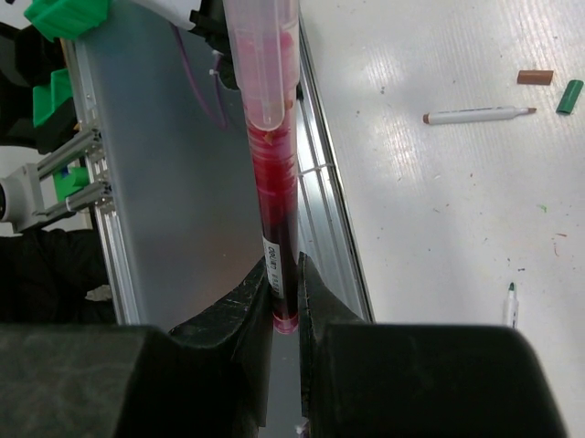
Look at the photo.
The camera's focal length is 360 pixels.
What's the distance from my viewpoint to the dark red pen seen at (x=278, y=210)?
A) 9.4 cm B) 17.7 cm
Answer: A
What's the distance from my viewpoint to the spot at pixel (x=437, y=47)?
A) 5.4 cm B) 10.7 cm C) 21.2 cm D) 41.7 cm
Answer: D
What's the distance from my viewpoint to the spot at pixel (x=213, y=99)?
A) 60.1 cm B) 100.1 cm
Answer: A
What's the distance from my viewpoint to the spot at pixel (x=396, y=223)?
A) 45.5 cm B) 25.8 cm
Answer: A
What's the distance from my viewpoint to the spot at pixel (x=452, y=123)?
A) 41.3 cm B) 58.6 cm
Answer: A
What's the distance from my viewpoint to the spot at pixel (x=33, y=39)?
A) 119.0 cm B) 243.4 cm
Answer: A
